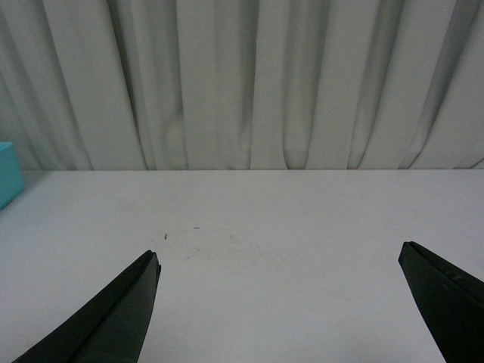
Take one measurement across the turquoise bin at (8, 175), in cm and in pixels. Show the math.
Physical size ≈ 11.0 cm
Edge pixels: (12, 144), (12, 200)
Size in pixels = 200 - 144 = 56 px
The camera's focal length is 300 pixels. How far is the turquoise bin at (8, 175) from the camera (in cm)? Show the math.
Depth = focal length * physical size / size in pixels = 300 * 11.0 / 56 = 58.9 cm
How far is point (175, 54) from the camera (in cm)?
53.2
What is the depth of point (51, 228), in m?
0.524
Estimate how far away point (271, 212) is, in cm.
56.4
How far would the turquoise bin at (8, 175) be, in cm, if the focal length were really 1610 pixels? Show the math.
Depth = focal length * physical size / size in pixels = 1610 * 11.0 / 56 = 316.2 cm
